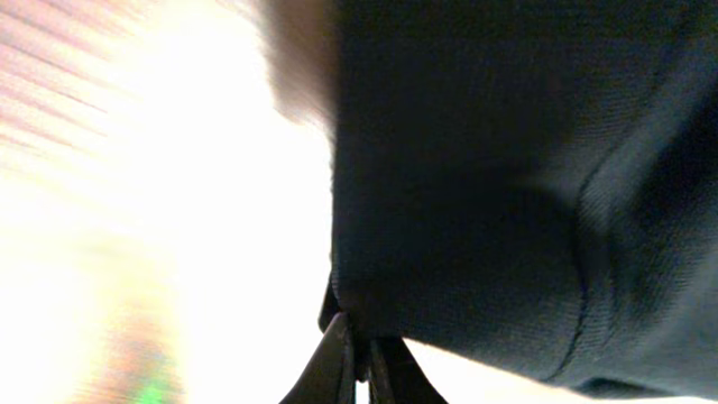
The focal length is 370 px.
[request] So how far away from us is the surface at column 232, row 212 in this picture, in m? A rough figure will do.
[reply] approximately 0.10 metres
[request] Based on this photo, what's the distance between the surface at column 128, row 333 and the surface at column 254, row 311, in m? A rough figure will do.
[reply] approximately 0.05 metres
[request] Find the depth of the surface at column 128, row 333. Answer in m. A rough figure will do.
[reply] approximately 0.13 metres
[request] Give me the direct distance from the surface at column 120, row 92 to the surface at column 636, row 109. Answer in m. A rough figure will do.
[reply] approximately 0.13 metres
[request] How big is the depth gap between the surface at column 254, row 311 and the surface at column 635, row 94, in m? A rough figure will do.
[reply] approximately 0.04 metres
